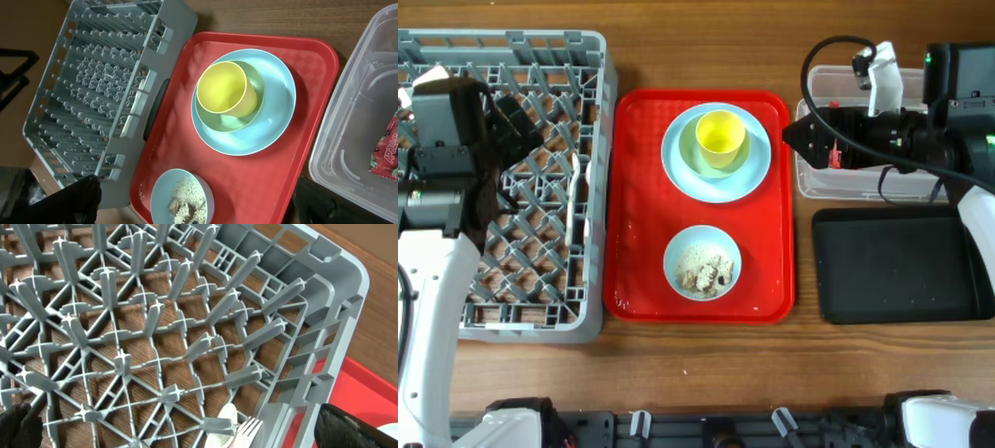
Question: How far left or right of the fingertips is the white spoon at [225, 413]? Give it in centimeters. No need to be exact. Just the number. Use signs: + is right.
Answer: 5

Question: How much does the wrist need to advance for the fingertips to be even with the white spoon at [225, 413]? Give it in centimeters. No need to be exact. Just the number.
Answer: 16

